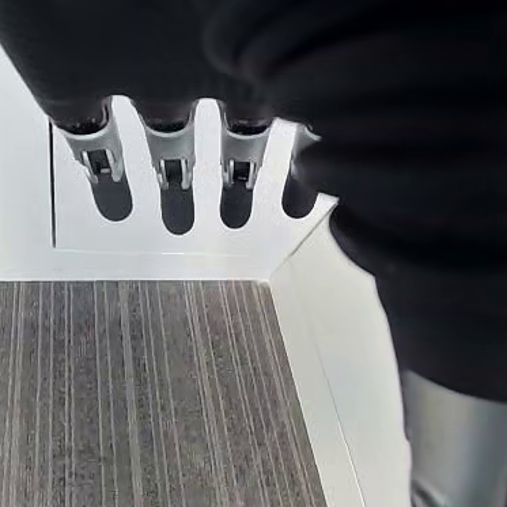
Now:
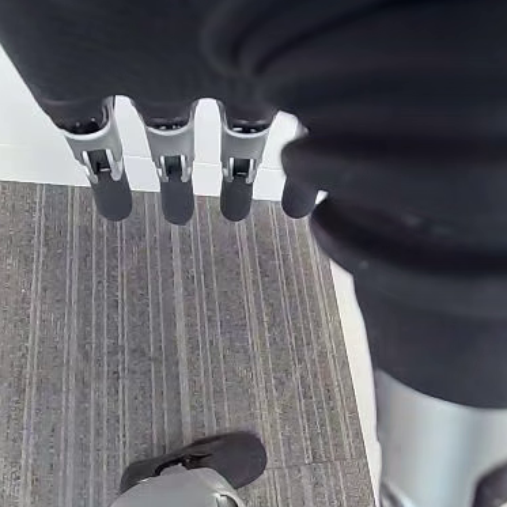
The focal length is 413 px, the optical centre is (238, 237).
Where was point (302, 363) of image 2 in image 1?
[262, 447]
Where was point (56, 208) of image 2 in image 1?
[0, 305]
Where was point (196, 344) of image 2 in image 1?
[149, 437]
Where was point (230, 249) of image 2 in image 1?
[182, 332]
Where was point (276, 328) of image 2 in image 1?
[233, 411]
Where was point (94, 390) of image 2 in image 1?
[38, 502]
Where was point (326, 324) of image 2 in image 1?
[284, 402]
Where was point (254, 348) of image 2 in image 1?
[212, 436]
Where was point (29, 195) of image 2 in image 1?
out of view
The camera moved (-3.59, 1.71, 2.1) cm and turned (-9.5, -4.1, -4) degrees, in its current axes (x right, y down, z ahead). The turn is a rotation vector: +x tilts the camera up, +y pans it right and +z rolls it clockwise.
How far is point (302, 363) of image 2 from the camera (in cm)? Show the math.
Same point in image 1: (262, 447)
Lens distortion: small
Corrected for the turn = (262, 447) rotated by (9.5, 4.1, 4) degrees = (278, 370)
Parallax in x = 278 - 302 = -24 px
Pixels from centre = 278 - 238 = 40 px
Depth = (focal length * move right - pixels from centre * move ahead) / parallax = (413 * (-3.59) - 40 * 2.1) / (-24) = (-1482.67 - 84) / (-24) = -1566.67 / (-24) = 65.3 cm
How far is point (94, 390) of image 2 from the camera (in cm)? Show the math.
Same point in image 1: (38, 502)
Lens distortion: small
Corrected for the turn = (38, 502) rotated by (9.5, 4.1, 4) degrees = (74, 396)
Parallax in x = 74 - 94 = -20 px
Pixels from centre = 74 - 238 = -164 px
Depth = (focal length * move right - pixels from centre * move ahead) / parallax = (413 * (-3.59) - (-164) * 2.1) / (-20) = (-1482.67 - (-344.4)) / (-20) = -1138.27 / (-20) = 56.9 cm
